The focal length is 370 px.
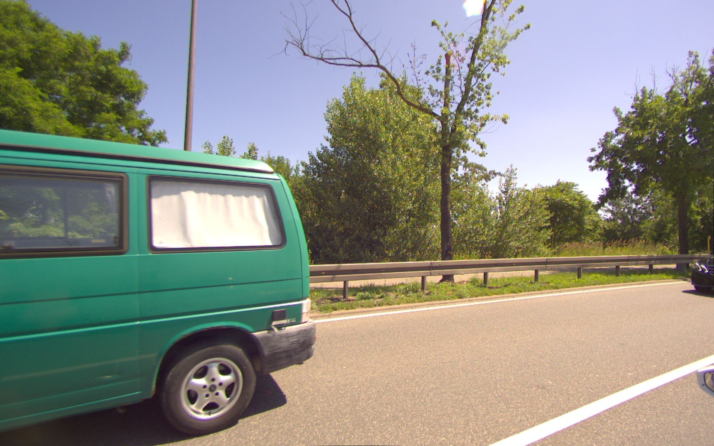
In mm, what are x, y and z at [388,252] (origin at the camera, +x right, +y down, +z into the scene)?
(1094, 953, 13779)

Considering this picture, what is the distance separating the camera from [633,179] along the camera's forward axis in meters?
17.0

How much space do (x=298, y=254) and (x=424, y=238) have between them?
1220cm

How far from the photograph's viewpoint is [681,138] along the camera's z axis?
13.7 meters

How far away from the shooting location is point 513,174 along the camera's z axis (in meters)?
18.4

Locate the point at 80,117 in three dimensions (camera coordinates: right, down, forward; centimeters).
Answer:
(-1131, -422, 1483)

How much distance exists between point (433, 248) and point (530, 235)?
904cm

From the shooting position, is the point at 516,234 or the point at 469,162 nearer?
the point at 516,234

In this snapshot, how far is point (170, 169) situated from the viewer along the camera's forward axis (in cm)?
256

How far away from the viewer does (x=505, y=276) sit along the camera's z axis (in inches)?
416

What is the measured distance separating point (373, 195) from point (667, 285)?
9017 millimetres

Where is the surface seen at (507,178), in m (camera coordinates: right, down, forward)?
(7.48, -2.31, 18.50)

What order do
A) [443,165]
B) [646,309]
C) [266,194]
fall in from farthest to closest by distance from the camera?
[443,165], [646,309], [266,194]

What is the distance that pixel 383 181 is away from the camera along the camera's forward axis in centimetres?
1365

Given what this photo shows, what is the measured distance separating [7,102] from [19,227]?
50.6 ft

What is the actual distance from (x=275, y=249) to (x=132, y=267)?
3.10 feet

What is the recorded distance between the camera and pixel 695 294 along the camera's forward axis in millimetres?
8819

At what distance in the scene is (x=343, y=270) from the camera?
10.4 feet

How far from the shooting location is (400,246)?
45.5 ft

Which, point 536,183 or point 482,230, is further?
point 536,183

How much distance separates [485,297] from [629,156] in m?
11.2

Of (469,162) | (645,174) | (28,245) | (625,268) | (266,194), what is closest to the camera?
(28,245)

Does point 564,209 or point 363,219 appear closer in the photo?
point 363,219
